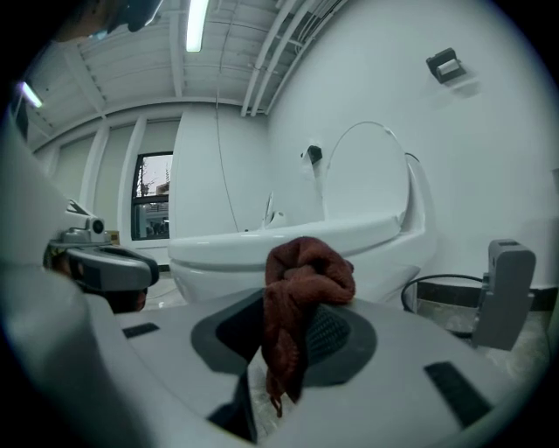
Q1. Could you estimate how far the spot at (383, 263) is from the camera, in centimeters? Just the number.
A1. 14.5

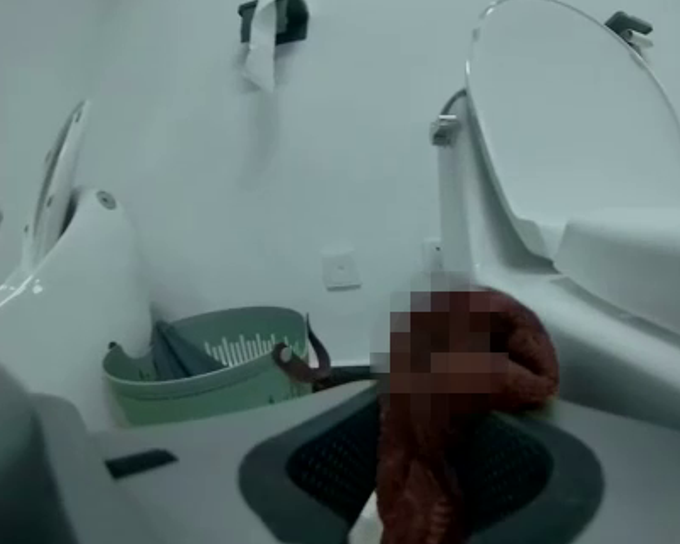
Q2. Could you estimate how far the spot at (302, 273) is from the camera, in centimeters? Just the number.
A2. 68.7

